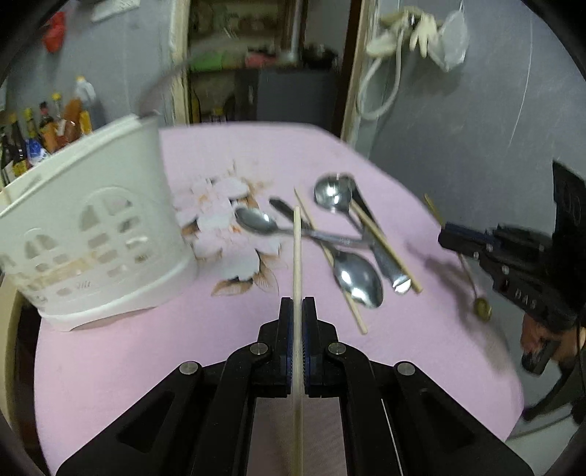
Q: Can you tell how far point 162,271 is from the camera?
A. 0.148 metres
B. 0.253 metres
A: A.
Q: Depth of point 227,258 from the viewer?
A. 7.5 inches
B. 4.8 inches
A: A.
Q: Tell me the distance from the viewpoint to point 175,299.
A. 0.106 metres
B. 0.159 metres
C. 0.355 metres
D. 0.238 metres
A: B.
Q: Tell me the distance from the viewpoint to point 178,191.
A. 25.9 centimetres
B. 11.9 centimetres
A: A.
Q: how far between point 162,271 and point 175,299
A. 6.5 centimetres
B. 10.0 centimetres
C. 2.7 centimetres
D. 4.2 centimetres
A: C.
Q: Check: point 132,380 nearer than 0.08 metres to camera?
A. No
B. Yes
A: A.
